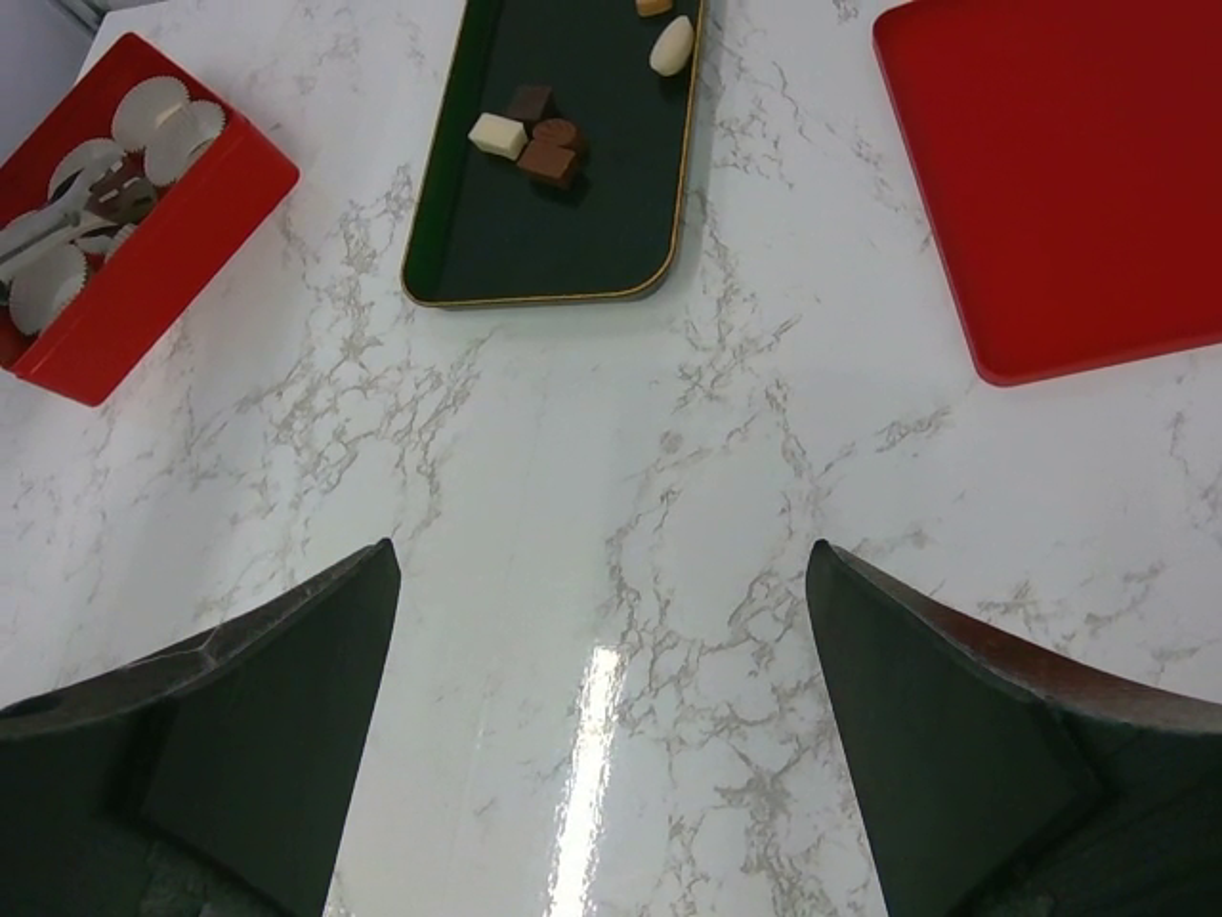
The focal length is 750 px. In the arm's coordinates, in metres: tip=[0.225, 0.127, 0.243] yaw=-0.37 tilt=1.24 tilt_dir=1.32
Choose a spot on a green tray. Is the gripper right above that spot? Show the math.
Green tray: at (499, 239)
Where the gripper would land: (763, 663)
Offset right in the picture ≈ -0.149 m
Offset up in the picture ≈ 0.273 m
Picture right, in the arm's axes = (cos(yaw), sin(yaw)) = (cos(-0.37), sin(-0.37)) = (0.932, -0.362)
Picture up, in the arm's axes = (-sin(yaw), cos(yaw)) = (0.362, 0.932)
Move = offset right · picture right + offset up · picture up = -0.149 · (0.932, -0.362) + 0.273 · (0.362, 0.932) = (-0.040, 0.308) m
Target = tip + move = (0.225, 0.127) + (-0.040, 0.308) = (0.185, 0.435) m
Length of the move = √((-0.040)² + 0.308²) = 0.311 m
Lined up (within 0.02 m)? 0.311 ≥ 0.02, so no
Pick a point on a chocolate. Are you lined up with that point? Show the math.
Chocolate: at (548, 163)
Where the gripper would land: (763, 663)
Offset right in the picture ≈ -0.107 m
Offset up in the picture ≈ 0.308 m
Picture right, in the arm's axes = (cos(yaw), sin(yaw)) = (cos(-0.37), sin(-0.37)) = (0.932, -0.362)
Picture up, in the arm's axes = (-sin(yaw), cos(yaw)) = (0.362, 0.932)
Move = offset right · picture right + offset up · picture up = -0.107 · (0.932, -0.362) + 0.308 · (0.362, 0.932) = (0.012, 0.326) m
Target = tip + move = (0.225, 0.127) + (0.012, 0.326) = (0.237, 0.453) m
Length of the move = √(0.012² + 0.326²) = 0.326 m
Lined up (within 0.02 m)? 0.326 ≥ 0.02, so no
